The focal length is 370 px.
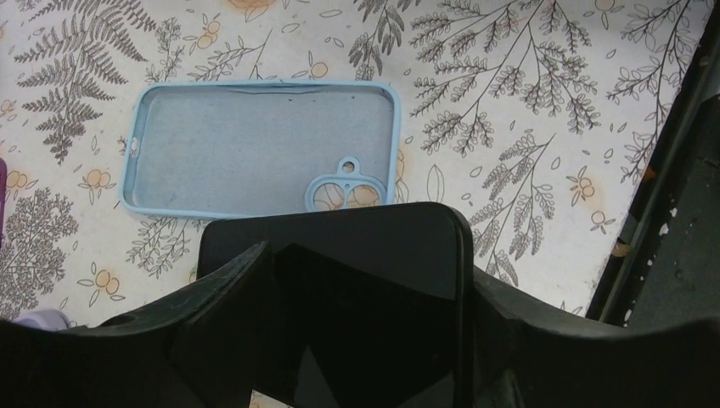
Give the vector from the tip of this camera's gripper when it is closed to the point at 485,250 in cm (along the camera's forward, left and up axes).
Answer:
(2.2, -6.0, -0.1)

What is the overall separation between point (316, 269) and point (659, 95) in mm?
176

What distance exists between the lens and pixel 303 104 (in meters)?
0.199

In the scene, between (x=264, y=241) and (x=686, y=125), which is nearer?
(x=264, y=241)

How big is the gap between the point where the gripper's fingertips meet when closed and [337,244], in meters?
0.020

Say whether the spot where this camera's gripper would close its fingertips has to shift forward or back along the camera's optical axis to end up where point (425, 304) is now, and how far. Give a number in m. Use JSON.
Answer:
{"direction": "back", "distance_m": 0.038}

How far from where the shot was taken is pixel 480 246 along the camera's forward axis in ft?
0.565

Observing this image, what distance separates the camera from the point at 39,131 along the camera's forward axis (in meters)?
0.230

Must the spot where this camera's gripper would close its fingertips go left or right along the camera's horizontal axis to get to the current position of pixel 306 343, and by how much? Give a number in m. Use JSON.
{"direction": "left", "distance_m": 0.018}

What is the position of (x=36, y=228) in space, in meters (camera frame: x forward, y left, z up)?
(0.218, 0.197, -0.012)

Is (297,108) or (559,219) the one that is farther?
(297,108)

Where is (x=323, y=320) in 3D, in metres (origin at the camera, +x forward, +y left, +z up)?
(0.130, 0.013, -0.040)

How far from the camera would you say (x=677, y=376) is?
38mm

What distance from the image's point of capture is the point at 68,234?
214 mm

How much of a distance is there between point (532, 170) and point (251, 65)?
0.534ft

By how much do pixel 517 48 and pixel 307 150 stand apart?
0.119 meters

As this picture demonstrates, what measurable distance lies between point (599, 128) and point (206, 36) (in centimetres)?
22.2

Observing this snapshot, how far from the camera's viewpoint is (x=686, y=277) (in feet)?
0.505

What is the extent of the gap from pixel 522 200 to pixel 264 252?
120 millimetres

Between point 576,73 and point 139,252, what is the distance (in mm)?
249

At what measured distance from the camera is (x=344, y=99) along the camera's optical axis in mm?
195

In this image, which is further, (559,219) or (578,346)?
(559,219)

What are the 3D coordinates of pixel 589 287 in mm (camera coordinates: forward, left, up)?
(161, -101, -35)

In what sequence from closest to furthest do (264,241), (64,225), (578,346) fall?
(578,346) → (264,241) → (64,225)

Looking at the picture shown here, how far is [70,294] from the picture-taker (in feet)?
0.679

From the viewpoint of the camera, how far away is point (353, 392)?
122 millimetres

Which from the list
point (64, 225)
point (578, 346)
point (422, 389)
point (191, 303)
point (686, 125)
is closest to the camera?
point (578, 346)
